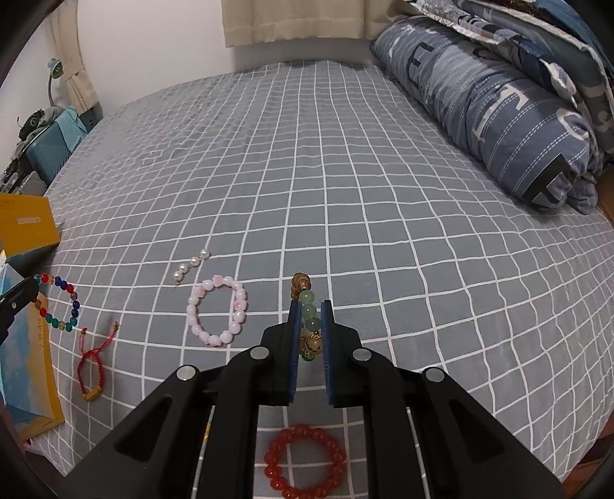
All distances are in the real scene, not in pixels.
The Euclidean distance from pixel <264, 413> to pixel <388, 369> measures 16 centimeters.
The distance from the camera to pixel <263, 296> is 23 centimeters.
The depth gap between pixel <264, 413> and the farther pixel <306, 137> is 29 centimeters.
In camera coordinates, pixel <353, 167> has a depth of 38 centimeters.
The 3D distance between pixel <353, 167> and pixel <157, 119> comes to 76 centimeters.
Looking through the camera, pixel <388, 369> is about 6 centimeters away.
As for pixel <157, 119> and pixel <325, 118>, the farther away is pixel <157, 119>.
